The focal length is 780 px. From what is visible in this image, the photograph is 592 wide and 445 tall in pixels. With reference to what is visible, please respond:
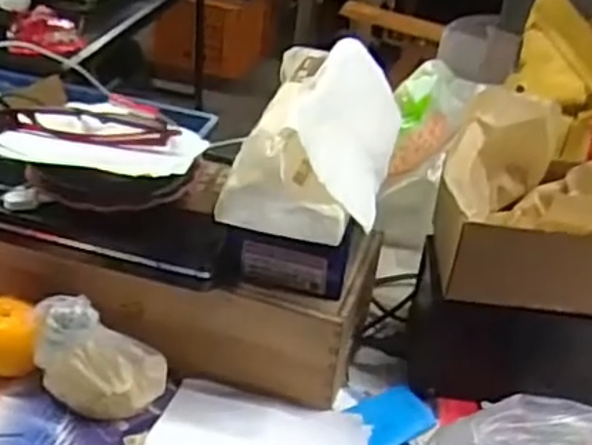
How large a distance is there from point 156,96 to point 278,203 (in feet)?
7.141

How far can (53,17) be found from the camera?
1629 mm

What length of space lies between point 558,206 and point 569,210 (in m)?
0.011

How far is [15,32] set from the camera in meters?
1.533

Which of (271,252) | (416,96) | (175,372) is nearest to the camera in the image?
(271,252)

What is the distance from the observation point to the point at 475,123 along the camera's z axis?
0.590 meters

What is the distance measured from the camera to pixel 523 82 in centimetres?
89.1

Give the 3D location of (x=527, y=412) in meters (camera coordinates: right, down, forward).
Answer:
(0.143, 0.117, 0.485)

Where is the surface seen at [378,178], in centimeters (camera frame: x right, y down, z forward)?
(6.1, -3.2, 57.7)

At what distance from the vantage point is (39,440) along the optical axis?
56.2cm

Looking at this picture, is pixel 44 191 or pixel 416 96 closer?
pixel 44 191

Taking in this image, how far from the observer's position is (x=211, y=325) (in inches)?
23.82

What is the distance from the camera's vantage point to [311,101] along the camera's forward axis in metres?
0.535

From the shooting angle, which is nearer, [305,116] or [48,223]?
[305,116]

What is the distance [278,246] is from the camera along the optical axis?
22.01 inches

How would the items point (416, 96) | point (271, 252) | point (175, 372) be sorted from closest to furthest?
point (271, 252) → point (175, 372) → point (416, 96)

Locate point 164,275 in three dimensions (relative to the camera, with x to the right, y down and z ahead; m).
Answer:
(-0.098, 0.040, 0.582)

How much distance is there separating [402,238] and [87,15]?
1.154 m

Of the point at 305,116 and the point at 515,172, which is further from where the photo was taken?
the point at 515,172

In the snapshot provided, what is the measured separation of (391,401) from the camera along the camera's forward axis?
2.047 ft

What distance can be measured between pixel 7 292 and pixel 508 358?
40.6 cm

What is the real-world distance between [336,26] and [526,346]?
2.290m

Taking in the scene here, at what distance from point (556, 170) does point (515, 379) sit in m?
0.170
